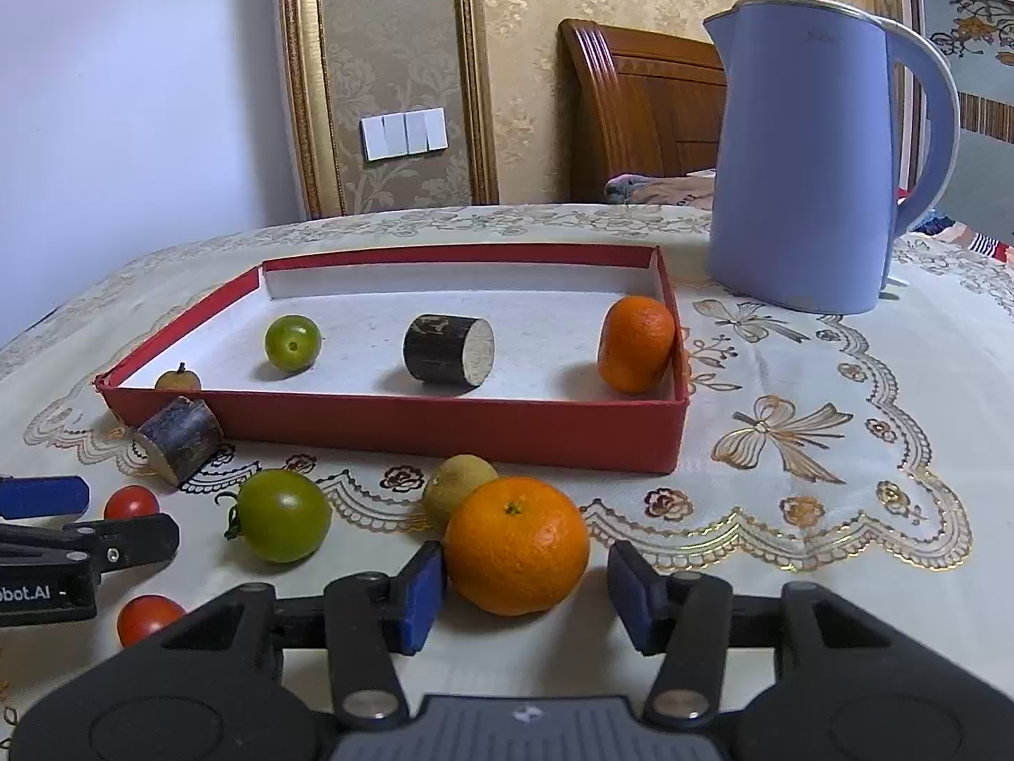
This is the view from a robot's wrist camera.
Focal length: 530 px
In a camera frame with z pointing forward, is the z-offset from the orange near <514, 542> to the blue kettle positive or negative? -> positive
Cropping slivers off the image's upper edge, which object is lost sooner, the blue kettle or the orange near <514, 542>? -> the blue kettle
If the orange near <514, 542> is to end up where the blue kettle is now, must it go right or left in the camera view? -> right
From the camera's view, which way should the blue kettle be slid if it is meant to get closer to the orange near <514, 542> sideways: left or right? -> left
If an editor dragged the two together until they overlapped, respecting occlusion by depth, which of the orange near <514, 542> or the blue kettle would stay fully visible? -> the orange
